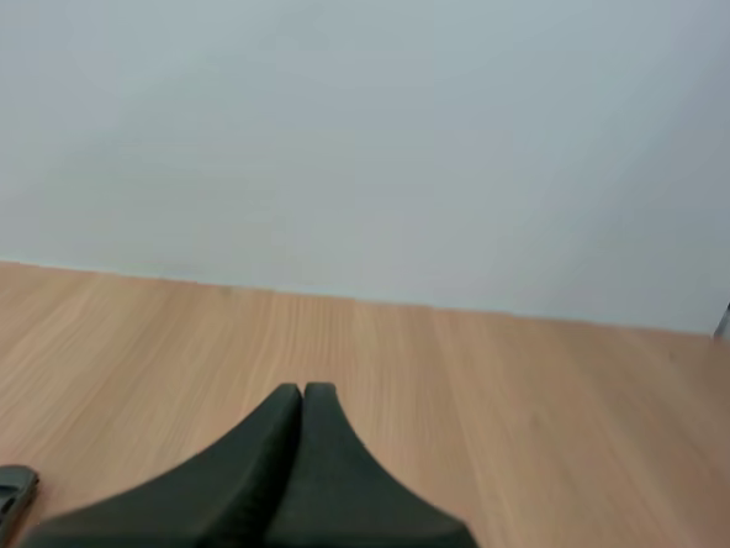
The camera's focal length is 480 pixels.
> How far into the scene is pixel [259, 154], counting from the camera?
0.442m
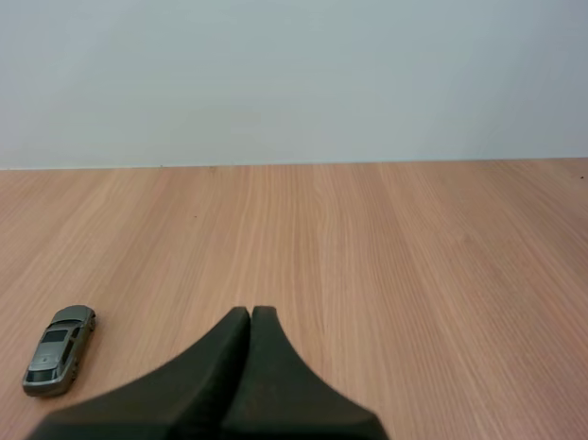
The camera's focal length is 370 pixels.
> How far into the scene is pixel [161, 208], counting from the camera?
0.407m
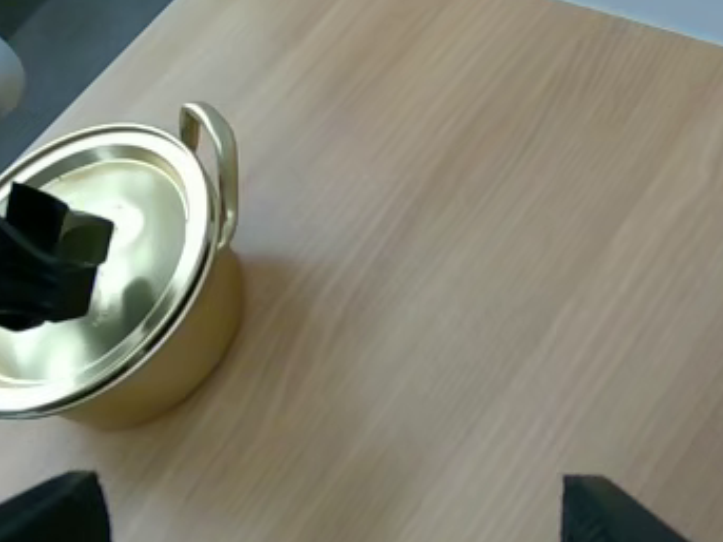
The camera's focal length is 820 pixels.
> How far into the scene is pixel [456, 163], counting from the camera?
0.468m
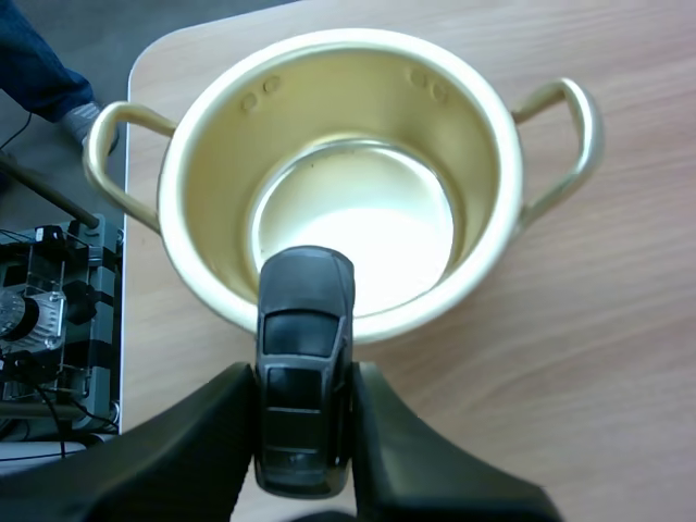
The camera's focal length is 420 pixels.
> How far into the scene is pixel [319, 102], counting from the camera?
0.240m
